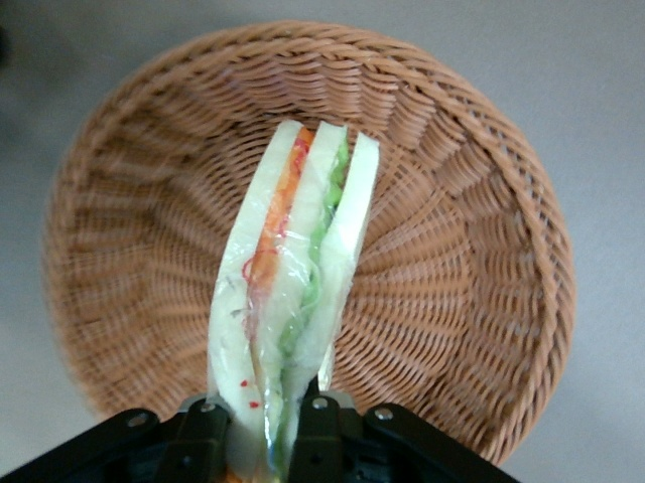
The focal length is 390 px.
(1) quick q: the surface at x=503, y=275 under 90 mm from the cam?
Solution: no
(2) Check which of the surface at x=371, y=384 and the surface at x=554, y=281 is farther from the camera.
Solution: surface at x=371, y=384
(3) depth from camera for the surface at x=267, y=133
Use millimetres. Number only.
Solution: 235
(4) distance the surface at x=464, y=401 and the surface at x=371, y=384
Use millimetres. Number only.
Solution: 60
(5) Which one is farther, camera-wise: the surface at x=464, y=401 or the surface at x=47, y=423?
Solution: surface at x=47, y=423
(6) What's the range from the camera to the surface at x=509, y=202 in millimetres? Number only.
Solution: 193
(7) Using depth, how far is the surface at x=509, y=202 from the surface at x=503, y=275 in millimetres? Number only.
Solution: 44
